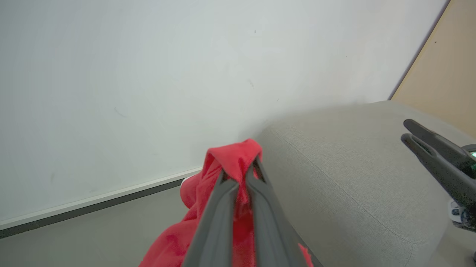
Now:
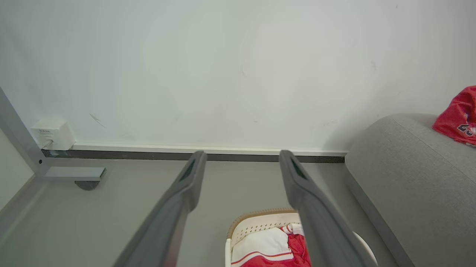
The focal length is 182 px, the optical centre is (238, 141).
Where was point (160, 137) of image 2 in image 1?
[38, 202]
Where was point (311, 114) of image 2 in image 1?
[210, 133]
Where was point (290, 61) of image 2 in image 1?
[170, 93]
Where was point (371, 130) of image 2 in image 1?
[260, 140]
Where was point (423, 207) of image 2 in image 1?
[302, 201]
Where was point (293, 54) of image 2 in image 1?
[171, 86]
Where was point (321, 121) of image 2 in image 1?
[221, 137]
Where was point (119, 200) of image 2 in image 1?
out of view
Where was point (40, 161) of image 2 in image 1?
out of view
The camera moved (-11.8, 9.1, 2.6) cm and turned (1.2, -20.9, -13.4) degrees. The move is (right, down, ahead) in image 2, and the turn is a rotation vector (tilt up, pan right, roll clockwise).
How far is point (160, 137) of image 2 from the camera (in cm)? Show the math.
Match in image 1: (38, 202)
Lens distortion: too large to triangulate
Depth ~ 66.9 cm
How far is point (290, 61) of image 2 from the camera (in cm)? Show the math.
Match in image 1: (170, 93)
Lens distortion: small
Without the rotation = (170, 93) rotated by (-1.2, 20.9, 13.4) degrees = (250, 93)
Parallax in x = 250 - 290 = -40 px
Pixels from centre = 250 - 238 = 12 px
Depth = (focal length * move right - pixels from centre * move ahead) / parallax = (182 * (-11.8) - 12 * 2.6) / (-40) = (-2147.6 - 31.2) / (-40) = -2178.8 / (-40) = 54.5 cm
